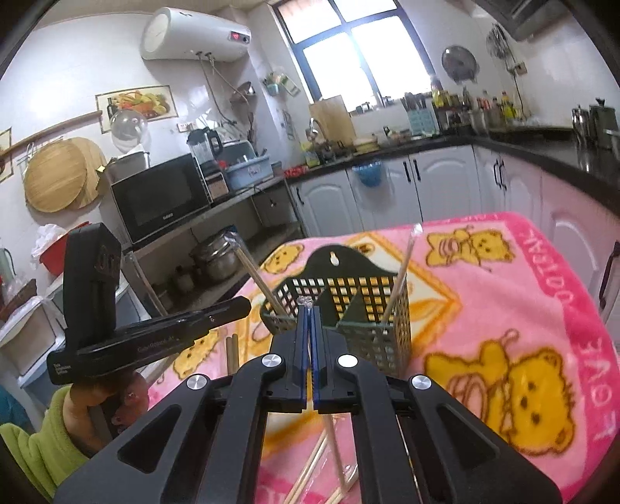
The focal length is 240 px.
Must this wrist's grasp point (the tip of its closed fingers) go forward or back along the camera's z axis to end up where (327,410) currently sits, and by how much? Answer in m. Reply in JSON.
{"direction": "back", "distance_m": 0.062}

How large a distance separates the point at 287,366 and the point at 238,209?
1.746 metres

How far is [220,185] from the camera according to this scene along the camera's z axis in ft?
3.733

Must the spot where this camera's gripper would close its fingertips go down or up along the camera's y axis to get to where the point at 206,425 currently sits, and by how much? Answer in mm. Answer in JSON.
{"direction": "down", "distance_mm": 17}

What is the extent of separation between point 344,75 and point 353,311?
2.158 meters

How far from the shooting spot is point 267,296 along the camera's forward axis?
306 mm

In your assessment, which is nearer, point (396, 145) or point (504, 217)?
point (504, 217)

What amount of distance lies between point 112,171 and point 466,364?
116.7 cm

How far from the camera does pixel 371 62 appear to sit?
4.867 ft

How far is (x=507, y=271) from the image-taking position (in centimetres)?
32.2

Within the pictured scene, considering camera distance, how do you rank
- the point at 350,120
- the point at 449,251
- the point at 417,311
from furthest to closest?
the point at 350,120
the point at 449,251
the point at 417,311

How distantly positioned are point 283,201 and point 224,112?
905mm

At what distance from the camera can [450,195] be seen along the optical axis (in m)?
1.207

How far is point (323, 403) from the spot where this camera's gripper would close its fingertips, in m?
0.064

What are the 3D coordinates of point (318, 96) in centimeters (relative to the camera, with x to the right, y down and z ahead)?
(9.6, -144.0, 182.1)

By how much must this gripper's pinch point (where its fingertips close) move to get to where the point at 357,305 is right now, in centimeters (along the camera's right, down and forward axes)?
(5.8, 2.4, 14.9)

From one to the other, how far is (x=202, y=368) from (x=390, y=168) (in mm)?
1360

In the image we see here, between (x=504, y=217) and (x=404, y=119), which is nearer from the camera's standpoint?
(x=504, y=217)

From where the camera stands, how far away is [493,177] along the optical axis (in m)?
0.813

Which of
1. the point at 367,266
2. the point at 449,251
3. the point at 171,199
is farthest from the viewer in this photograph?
the point at 171,199

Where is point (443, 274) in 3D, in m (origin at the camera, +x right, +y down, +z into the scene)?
(0.257, 0.037, 0.397)

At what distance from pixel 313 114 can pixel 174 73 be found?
1.208 m

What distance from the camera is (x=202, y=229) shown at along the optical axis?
1.415 metres

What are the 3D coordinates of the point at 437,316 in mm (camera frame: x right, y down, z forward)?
(199, 94, 317)

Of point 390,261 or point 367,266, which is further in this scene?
point 390,261

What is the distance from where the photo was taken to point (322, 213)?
5.394 ft

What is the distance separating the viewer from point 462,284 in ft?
1.149
